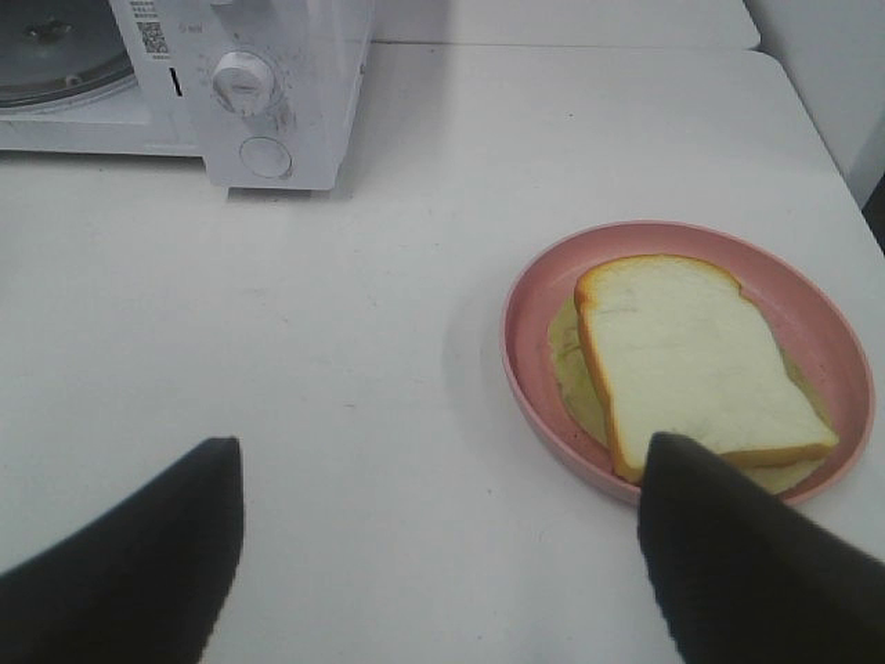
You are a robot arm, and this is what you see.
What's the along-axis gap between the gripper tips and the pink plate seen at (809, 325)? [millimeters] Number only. 295
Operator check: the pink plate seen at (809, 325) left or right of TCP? right
